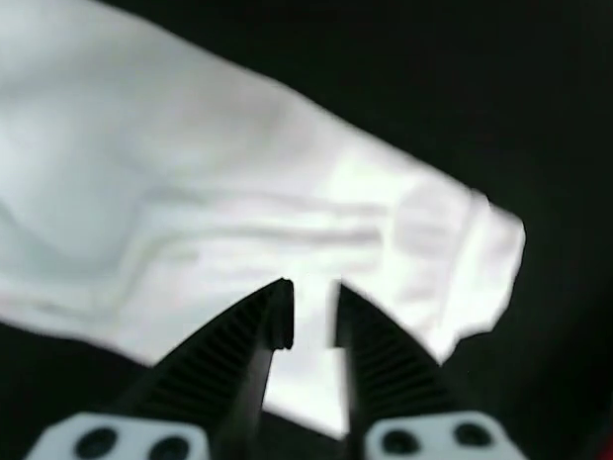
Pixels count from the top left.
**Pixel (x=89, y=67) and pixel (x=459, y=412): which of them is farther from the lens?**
Pixel (x=89, y=67)

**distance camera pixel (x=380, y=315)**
11.4 cm

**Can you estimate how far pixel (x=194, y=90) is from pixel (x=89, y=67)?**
4.9 cm

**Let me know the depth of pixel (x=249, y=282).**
21.5 cm

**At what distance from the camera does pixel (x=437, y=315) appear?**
22.4 cm

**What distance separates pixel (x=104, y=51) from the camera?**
21.2 cm

